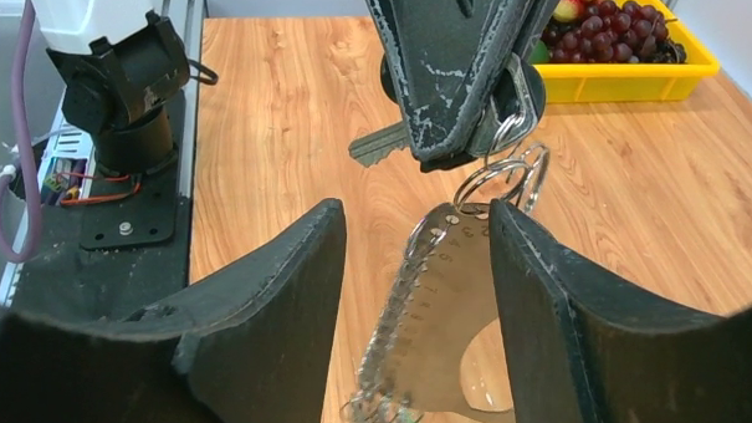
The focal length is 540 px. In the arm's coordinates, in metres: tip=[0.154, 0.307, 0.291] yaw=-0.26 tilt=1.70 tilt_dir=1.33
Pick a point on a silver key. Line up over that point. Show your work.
Silver key: at (372, 147)
Where the gripper would land: (402, 214)
Offset right in the picture ≈ -0.010 m
Offset up in the picture ≈ 0.008 m
Picture right, in the arm's axes = (cos(yaw), sin(yaw)) = (cos(-0.26), sin(-0.26)) = (0.966, -0.257)
Picture up, in the arm's axes = (-sin(yaw), cos(yaw)) = (0.257, 0.966)
Move = offset right * picture right + offset up * picture up = -0.010 * (0.966, -0.257) + 0.008 * (0.257, 0.966) = (-0.008, 0.010) m
New position = tip + move = (0.154, 0.307) + (-0.008, 0.010) = (0.146, 0.317) m
Length of the move = sqrt((-0.008)^2 + 0.010^2) = 0.013 m
Lined up already (within 0.02 m)? 0.013 < 0.02, so yes
